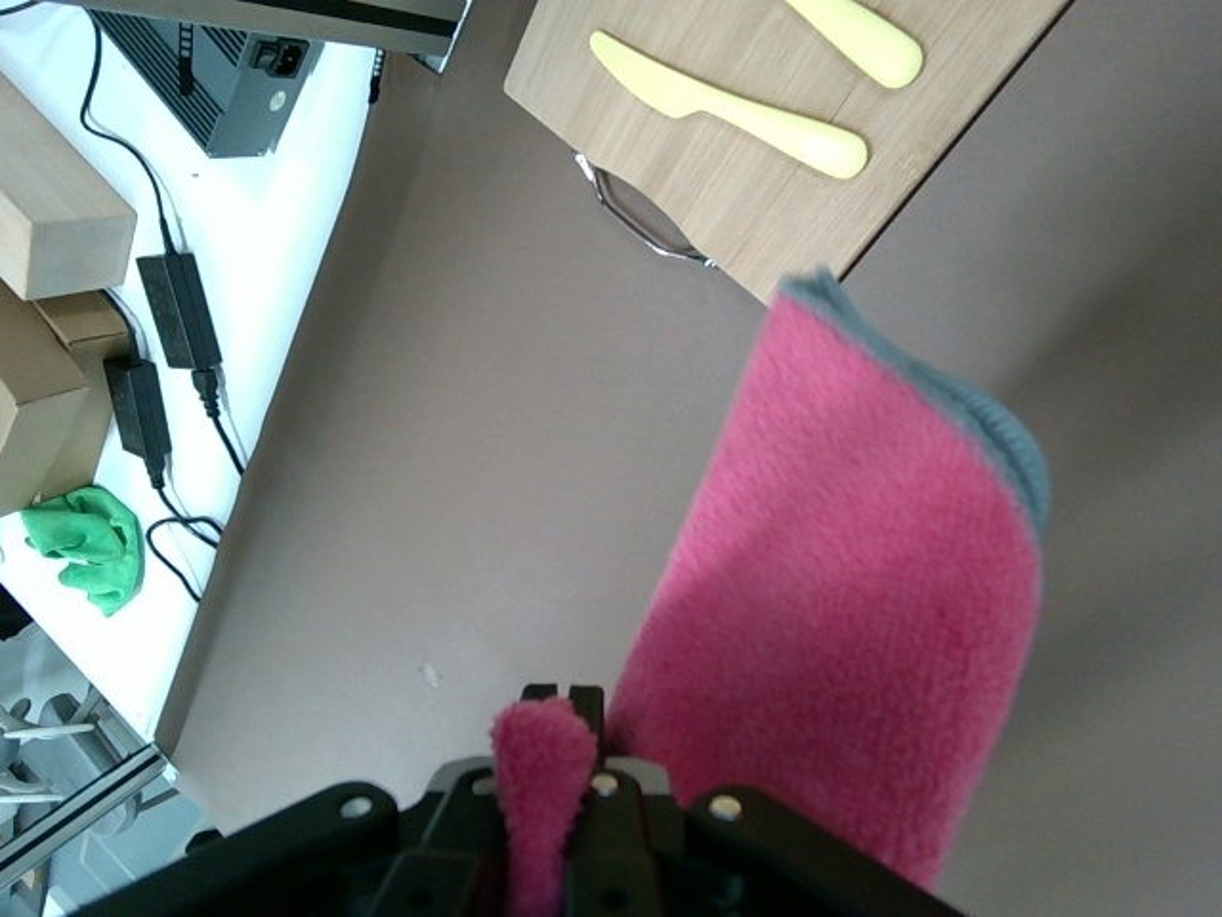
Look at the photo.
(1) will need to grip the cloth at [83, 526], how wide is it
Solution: 15.2 cm
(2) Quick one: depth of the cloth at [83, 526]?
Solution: 90.7 cm
